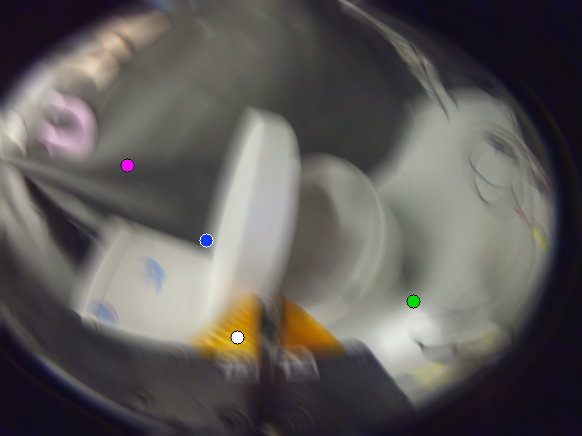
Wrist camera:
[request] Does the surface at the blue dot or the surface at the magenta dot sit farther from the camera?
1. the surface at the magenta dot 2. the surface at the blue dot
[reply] 2
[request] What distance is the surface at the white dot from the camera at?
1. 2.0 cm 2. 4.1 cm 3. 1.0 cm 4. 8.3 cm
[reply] 4
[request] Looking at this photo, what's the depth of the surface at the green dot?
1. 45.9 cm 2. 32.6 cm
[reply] 2
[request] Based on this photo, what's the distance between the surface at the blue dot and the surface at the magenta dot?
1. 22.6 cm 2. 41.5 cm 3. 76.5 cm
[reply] 2
